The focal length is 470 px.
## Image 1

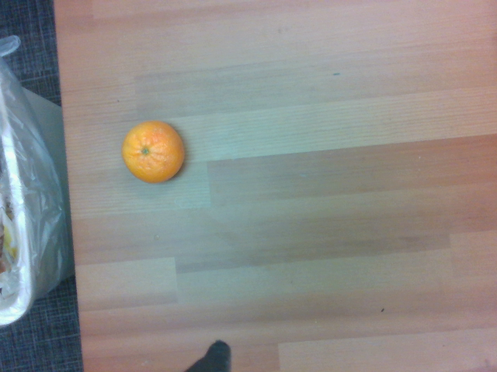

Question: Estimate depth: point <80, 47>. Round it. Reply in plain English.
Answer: Approximately 46 cm.

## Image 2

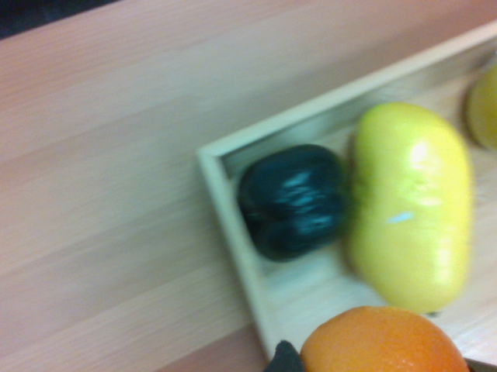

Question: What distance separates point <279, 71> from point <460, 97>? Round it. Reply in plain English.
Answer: 12 cm

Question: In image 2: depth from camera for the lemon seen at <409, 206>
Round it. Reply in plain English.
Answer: It's 24 cm away.

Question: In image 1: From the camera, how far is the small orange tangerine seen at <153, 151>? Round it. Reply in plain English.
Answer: 41 cm from the camera.

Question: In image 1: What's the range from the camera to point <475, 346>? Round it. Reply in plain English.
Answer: Depth: 43 cm.

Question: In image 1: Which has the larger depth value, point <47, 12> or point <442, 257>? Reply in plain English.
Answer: Point <47, 12> is further away.

